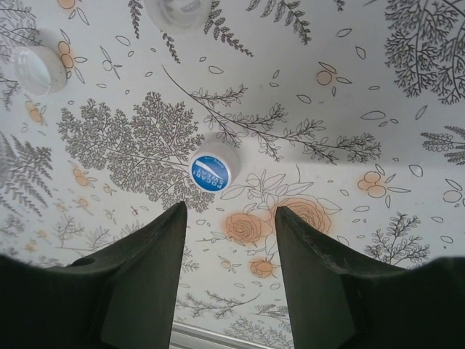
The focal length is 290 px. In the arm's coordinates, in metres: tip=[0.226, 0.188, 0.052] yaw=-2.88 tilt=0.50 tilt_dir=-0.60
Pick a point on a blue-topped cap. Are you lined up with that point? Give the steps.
Blue-topped cap: pixel (211, 167)
Going straight down, the gripper lands at: (253, 174)
Error right in the picture ≈ -0.023 m
Error up in the picture ≈ 0.008 m
Picture right, in the arm's axes = (cos(yaw), sin(yaw)) = (cos(-2.88), sin(-2.88)) = (-0.966, -0.259)
Picture up, in the arm's axes = (-sin(yaw), cos(yaw)) = (0.259, -0.966)
Move = error right × picture right + error up × picture up = -0.023 × (-0.966, -0.259) + 0.008 × (0.259, -0.966) = (0.024, -0.002) m
Target = tip + move = (0.226, 0.188) + (0.024, -0.002) = (0.250, 0.186) m
Length of the move = √(0.024² + (-0.002)²) = 0.024 m
Lined up (within 0.02 m)? 0.024 ≥ 0.02, so no
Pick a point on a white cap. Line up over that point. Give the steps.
White cap: pixel (39, 69)
Going straight down, the gripper lands at: (253, 174)
Error right in the picture ≈ -0.141 m
Error up in the picture ≈ 0.060 m
Picture right, in the arm's axes = (cos(yaw), sin(yaw)) = (cos(-2.88), sin(-2.88)) = (-0.966, -0.259)
Picture up, in the arm's axes = (-sin(yaw), cos(yaw)) = (0.259, -0.966)
Move = error right × picture right + error up × picture up = -0.141 × (-0.966, -0.259) + 0.060 × (0.259, -0.966) = (0.152, -0.021) m
Target = tip + move = (0.226, 0.188) + (0.152, -0.021) = (0.378, 0.167) m
Length of the move = √(0.152² + (-0.021)²) = 0.153 m
Lined up to begin with (within 0.02 m)? 0.153 ≥ 0.02, so no
